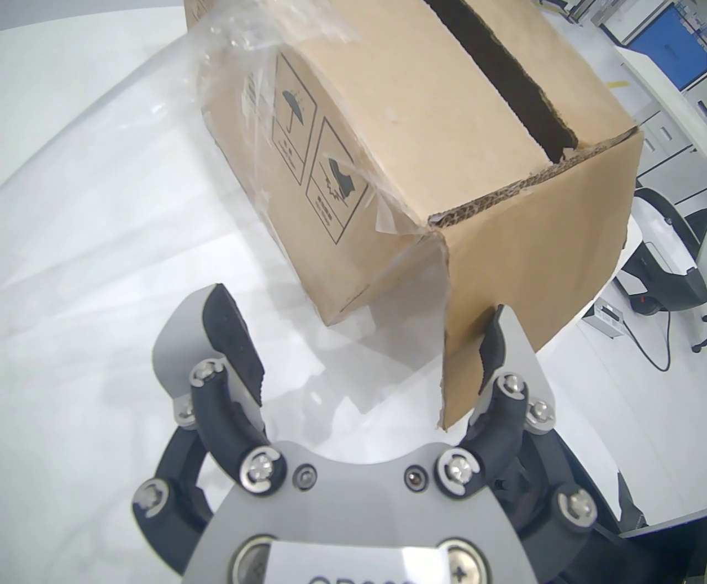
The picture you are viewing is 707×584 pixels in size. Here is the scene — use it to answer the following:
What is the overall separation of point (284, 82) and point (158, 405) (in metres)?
0.213

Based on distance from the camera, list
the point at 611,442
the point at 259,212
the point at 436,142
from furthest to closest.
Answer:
the point at 611,442 > the point at 259,212 > the point at 436,142

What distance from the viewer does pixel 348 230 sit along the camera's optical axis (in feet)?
0.444

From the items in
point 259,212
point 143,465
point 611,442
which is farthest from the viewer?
point 611,442

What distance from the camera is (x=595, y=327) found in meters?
1.286

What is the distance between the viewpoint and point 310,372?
0.217m

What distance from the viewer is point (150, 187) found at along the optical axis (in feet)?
0.715

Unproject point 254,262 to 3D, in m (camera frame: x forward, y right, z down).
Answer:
(0.229, -0.092, -0.025)

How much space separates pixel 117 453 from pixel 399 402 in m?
0.205

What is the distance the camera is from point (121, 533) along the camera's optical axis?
14.8 cm

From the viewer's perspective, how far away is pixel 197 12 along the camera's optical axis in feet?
0.498

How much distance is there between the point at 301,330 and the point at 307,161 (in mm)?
137

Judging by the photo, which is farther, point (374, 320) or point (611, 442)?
point (611, 442)

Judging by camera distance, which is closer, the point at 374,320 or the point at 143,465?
the point at 143,465

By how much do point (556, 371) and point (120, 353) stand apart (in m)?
1.428

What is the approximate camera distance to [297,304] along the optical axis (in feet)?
0.756

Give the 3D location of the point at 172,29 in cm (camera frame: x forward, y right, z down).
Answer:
(27.4, -21.7, -30.1)

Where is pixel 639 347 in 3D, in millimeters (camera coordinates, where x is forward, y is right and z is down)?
(1381, 1581, 316)

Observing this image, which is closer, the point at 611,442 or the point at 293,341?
the point at 293,341

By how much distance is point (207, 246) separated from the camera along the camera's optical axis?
219 millimetres

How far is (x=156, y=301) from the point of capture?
0.639 feet

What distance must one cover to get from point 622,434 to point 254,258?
1770 millimetres

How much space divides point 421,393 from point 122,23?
1.658ft
